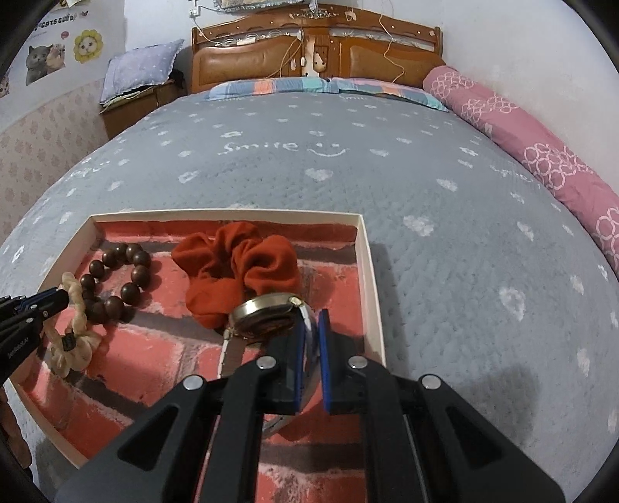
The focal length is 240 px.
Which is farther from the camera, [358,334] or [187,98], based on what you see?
[187,98]

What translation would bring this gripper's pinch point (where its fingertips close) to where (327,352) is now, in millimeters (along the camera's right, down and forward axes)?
(5, -1, -49)

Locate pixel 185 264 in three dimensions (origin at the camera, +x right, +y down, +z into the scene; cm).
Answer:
(-9.6, 0.8, 16.5)

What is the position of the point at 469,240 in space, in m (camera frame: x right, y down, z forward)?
(0.183, -0.016, 0.229)

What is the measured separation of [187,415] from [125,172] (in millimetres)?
533

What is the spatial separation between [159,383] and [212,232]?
0.468ft

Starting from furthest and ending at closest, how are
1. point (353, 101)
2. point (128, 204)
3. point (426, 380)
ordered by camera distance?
point (353, 101) → point (128, 204) → point (426, 380)

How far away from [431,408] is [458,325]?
0.140 meters

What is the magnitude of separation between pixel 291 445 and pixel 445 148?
2.019 feet

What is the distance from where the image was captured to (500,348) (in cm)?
13.8

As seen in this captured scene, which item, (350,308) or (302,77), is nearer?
(350,308)

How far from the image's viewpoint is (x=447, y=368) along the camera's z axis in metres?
0.135

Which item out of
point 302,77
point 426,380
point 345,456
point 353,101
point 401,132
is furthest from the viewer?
point 302,77

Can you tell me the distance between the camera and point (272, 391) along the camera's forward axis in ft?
0.210

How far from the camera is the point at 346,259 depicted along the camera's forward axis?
0.204 metres

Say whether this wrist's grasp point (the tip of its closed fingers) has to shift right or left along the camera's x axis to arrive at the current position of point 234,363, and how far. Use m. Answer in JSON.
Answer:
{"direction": "left", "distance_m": 0.044}

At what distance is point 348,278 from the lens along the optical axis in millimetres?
190

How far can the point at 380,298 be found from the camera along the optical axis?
182mm

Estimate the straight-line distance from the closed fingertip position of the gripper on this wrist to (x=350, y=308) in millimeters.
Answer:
50

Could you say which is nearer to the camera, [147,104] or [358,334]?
[358,334]

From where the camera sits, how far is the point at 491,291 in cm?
17.9

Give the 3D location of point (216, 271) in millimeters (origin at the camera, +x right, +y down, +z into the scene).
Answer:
(-70, 13, 168)

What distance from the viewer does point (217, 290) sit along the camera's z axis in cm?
14.7

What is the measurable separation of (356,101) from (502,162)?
642 millimetres

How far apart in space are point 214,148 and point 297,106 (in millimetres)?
428

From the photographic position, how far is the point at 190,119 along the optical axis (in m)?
0.663

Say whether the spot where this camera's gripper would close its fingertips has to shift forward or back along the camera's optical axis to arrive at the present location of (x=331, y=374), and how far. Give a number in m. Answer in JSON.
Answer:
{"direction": "back", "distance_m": 0.060}
